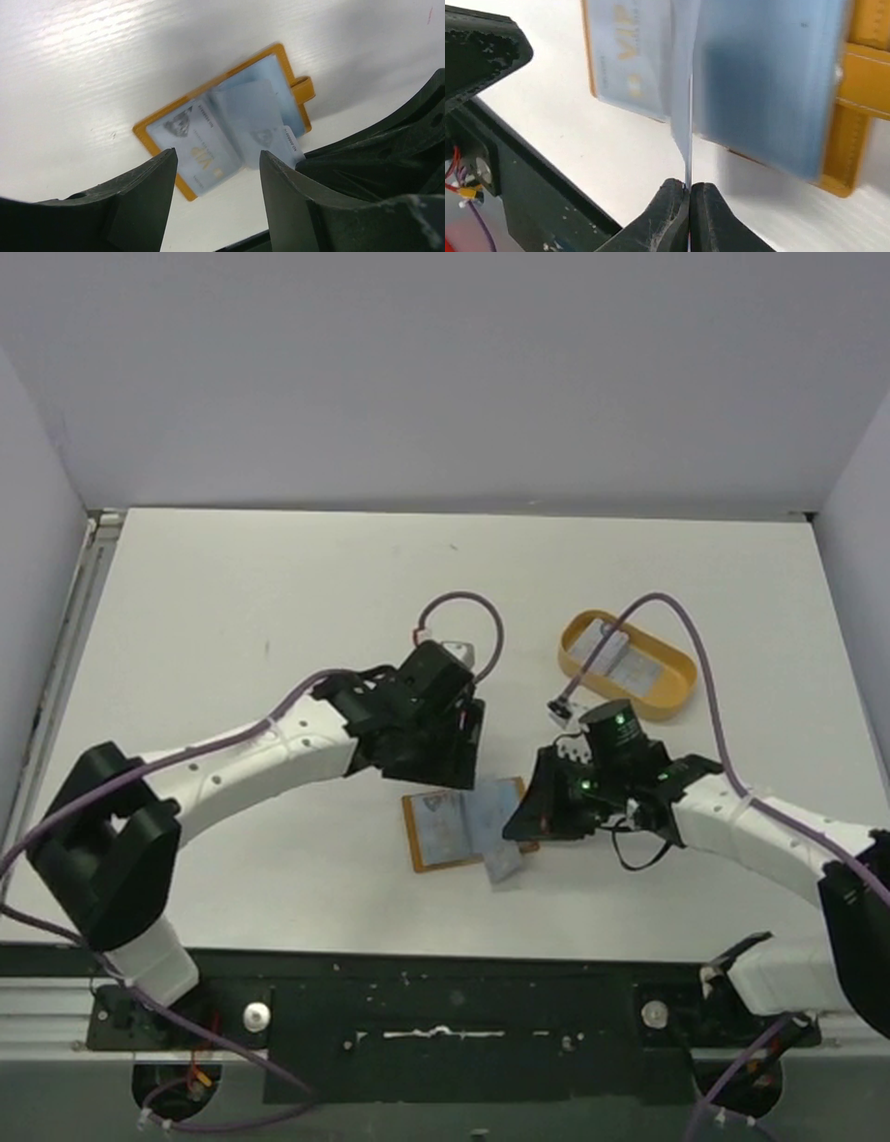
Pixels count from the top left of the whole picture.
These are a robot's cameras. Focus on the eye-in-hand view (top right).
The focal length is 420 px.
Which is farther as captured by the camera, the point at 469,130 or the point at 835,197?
the point at 469,130

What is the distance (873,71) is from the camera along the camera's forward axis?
0.435ft

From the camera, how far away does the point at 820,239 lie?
0.181m

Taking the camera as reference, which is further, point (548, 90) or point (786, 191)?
point (548, 90)

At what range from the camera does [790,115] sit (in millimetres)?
153

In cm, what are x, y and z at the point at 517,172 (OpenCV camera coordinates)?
(-14.1, 4.5, 40.4)

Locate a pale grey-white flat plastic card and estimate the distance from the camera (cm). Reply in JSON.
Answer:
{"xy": [629, 15], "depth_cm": 20.2}

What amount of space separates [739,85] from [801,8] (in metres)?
0.040

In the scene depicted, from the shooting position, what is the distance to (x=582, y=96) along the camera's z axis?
10.99 inches

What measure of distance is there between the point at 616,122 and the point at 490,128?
0.201 meters

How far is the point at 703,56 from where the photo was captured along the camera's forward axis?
175 millimetres

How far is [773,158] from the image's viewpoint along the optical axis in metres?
0.165

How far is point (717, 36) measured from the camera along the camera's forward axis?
0.167 metres

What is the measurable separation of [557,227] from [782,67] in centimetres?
29.2

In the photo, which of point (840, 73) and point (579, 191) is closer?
point (840, 73)

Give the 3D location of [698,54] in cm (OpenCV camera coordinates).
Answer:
(1.3, -3.0, 17.7)

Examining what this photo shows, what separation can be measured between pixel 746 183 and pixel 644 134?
0.235 ft

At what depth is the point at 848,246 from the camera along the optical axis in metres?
0.171
